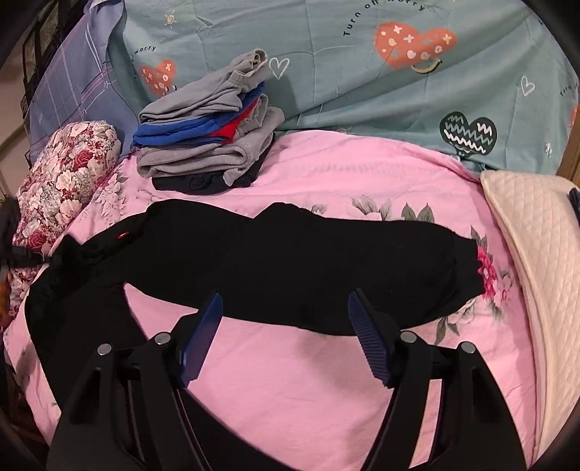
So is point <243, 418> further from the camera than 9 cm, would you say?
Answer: Yes.
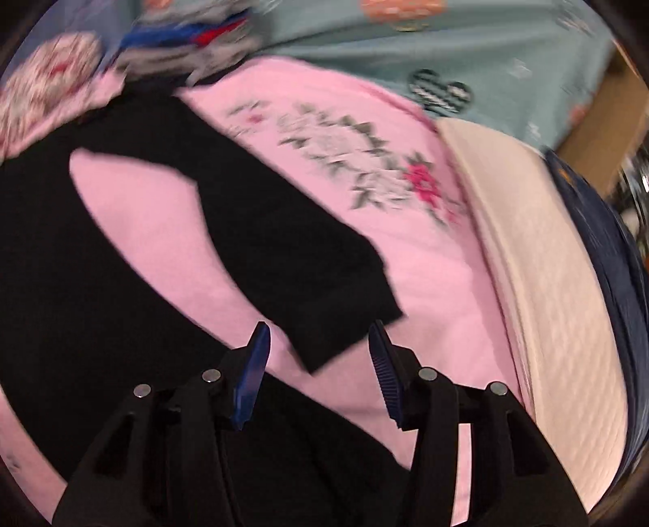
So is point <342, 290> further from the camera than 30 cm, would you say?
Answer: No.
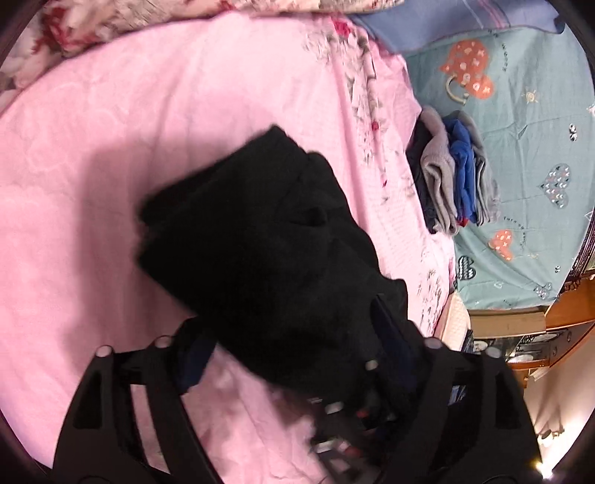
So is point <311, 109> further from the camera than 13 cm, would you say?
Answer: Yes.
